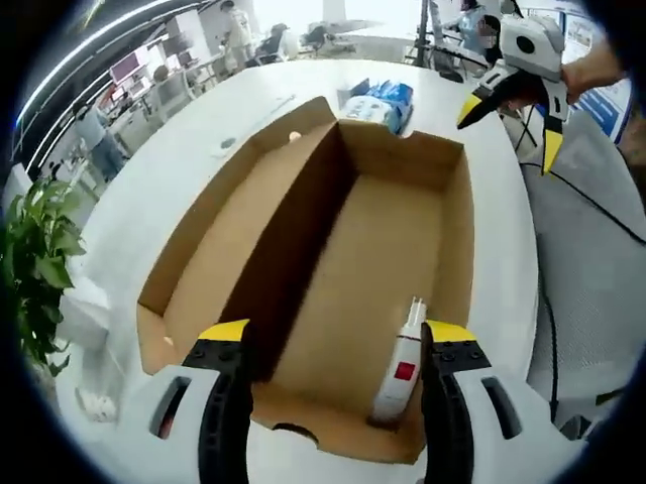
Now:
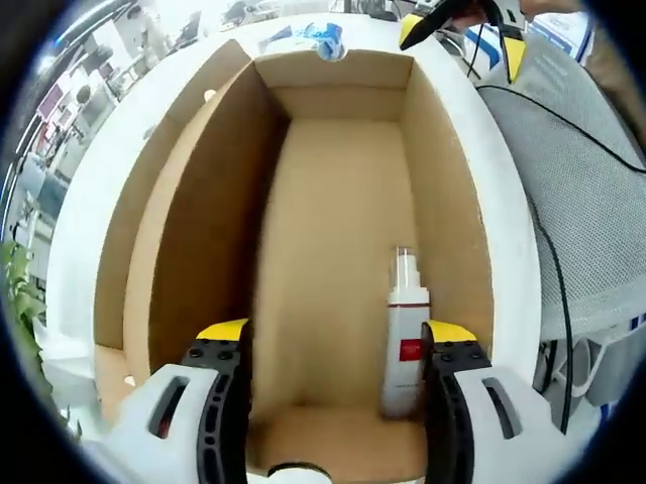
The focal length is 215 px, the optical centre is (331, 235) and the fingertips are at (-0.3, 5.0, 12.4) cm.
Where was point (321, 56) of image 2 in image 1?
[391, 132]
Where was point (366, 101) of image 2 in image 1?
[420, 172]
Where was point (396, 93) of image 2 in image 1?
[445, 169]
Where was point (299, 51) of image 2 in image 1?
[375, 123]
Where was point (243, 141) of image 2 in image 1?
[320, 188]
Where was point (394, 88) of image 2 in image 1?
[444, 164]
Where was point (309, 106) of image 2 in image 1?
[375, 165]
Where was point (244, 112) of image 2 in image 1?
[324, 163]
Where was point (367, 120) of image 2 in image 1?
[418, 187]
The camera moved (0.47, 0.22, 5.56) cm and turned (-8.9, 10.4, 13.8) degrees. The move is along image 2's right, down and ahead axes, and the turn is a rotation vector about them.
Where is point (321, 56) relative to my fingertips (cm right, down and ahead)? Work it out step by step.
Same point in image 1: (391, 132)
Lens distortion: too large to triangulate
Estimated depth ≈ 14.0 cm
Right of the camera ≈ -0.9 cm
Down from the camera ≈ -15.6 cm
Offset = (right, down, depth) − fingertips = (-0.9, -15.6, 14.0) − (-0.3, 5.0, 12.4) = (-0.6, -20.6, 1.6) cm
Between the fingers? no
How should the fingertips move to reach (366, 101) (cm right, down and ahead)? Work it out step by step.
Same point in image 1: (420, 172)
Lens distortion: too large to triangulate
Estimated depth ≈ 18.4 cm
Right of the camera ≈ 3.5 cm
Down from the camera ≈ -13.4 cm
Offset = (right, down, depth) − fingertips = (3.5, -13.4, 18.4) − (-0.3, 5.0, 12.4) = (3.8, -18.4, 6.0) cm
Between the fingers? no
